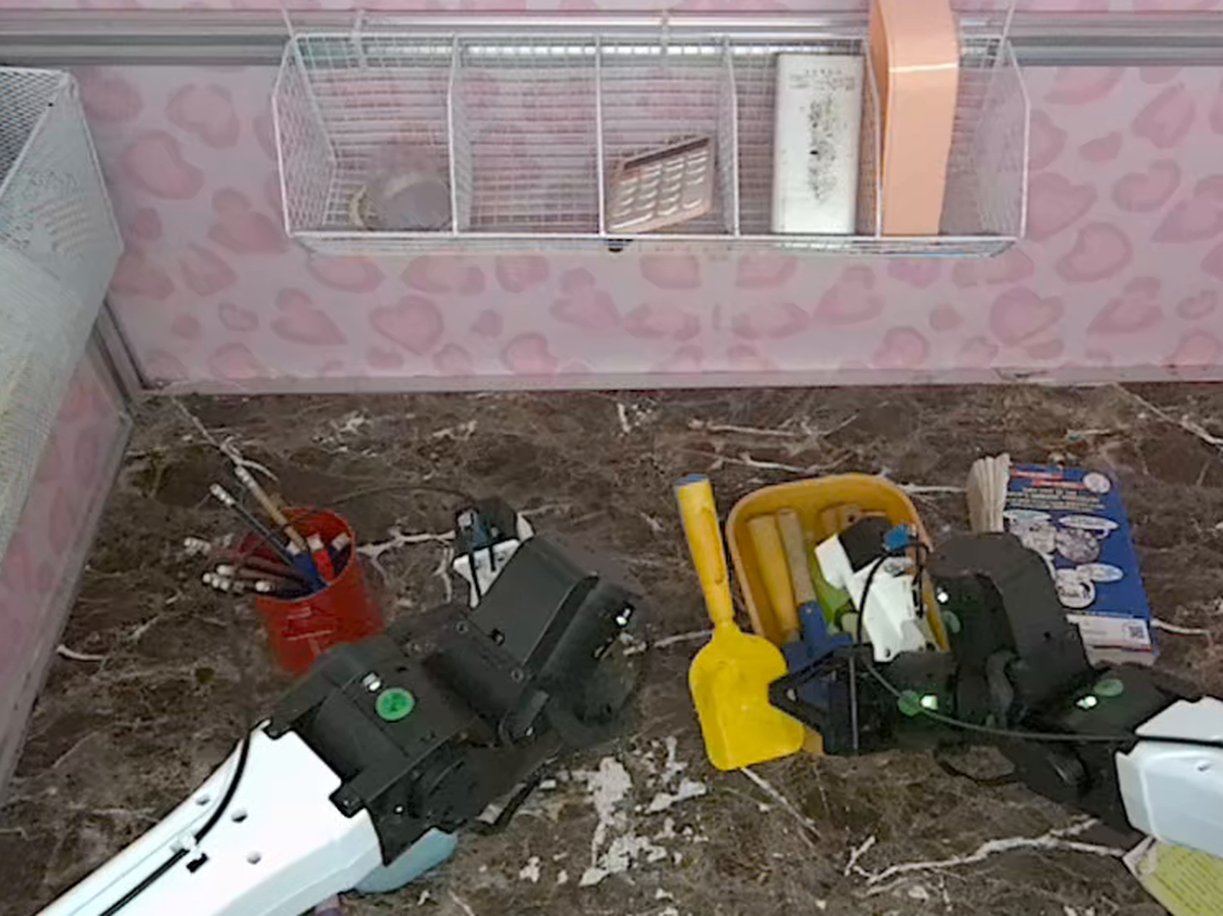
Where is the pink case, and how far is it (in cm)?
(913, 40), 82.8 cm
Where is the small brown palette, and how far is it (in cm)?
(653, 185), 97.2 cm
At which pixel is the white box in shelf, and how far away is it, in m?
(815, 122), 0.944 m
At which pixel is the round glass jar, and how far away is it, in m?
(412, 195), 0.945 m
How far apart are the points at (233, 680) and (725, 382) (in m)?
0.546
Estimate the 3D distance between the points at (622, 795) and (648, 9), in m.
0.616
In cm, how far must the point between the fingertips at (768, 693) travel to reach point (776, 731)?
2.7
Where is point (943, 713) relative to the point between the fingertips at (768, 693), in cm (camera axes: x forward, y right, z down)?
-10.9, 9.5, -0.7
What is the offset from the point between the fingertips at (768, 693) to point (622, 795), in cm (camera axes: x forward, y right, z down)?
10.4, -10.3, 9.6
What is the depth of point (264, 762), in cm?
48.8
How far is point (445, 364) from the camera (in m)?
1.266
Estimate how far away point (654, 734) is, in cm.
98.5
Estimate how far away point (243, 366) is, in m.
1.266
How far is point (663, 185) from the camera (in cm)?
96.5
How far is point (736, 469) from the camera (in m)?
1.167
